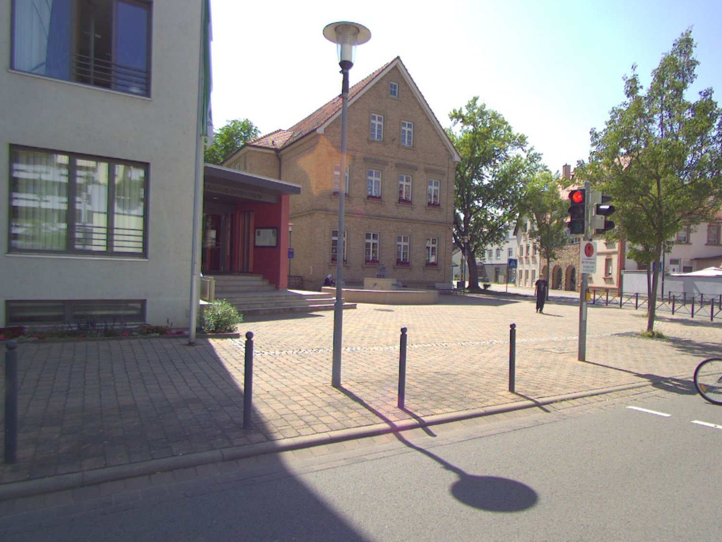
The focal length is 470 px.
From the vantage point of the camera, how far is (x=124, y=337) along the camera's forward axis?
850 centimetres

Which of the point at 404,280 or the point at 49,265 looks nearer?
the point at 49,265

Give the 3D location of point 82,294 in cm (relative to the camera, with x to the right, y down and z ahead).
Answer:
(-554, 44, 965)

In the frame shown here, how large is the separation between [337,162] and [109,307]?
6.88m

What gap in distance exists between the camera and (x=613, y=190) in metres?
12.7

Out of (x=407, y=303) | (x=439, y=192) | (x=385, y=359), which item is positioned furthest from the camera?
(x=439, y=192)

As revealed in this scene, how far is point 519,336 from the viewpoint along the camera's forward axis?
11.4 meters

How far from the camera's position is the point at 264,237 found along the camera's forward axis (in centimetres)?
1834

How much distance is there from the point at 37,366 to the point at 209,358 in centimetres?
218

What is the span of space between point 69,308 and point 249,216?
32.6 ft

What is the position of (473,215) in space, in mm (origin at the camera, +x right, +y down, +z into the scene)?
(9736, -4537, 40651)

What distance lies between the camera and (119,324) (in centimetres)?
931

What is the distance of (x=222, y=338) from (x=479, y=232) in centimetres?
3498

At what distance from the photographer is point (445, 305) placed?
65.5 ft

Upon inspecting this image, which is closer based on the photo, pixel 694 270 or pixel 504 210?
pixel 694 270

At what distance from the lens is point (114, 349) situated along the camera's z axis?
7.56m

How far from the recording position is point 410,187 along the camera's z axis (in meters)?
33.7

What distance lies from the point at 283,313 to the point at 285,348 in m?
5.35

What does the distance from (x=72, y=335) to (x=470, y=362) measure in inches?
268

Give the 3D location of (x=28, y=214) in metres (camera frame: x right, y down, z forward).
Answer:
(-6.54, -1.07, 9.61)

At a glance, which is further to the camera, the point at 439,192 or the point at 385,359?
the point at 439,192

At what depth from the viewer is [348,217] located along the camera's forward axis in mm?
31307

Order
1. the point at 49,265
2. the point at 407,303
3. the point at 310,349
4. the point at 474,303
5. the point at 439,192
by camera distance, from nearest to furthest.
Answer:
the point at 310,349 → the point at 49,265 → the point at 407,303 → the point at 474,303 → the point at 439,192
